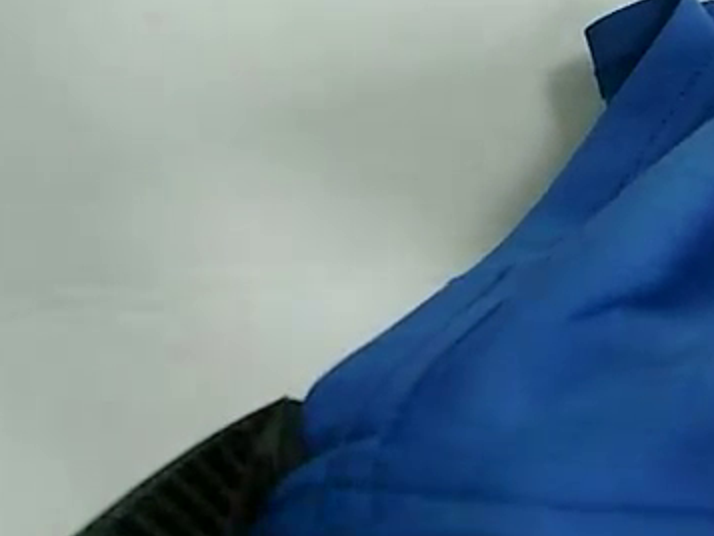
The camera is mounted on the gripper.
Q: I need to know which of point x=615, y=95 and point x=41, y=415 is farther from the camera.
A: point x=41, y=415
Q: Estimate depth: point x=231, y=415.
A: 29.4 cm
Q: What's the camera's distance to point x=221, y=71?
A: 28.9 cm
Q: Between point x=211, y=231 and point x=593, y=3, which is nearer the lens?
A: point x=593, y=3
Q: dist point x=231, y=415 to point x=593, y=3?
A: 16.6 cm
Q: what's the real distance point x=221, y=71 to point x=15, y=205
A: 9.0 cm
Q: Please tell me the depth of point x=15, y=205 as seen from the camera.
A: 31.6 cm
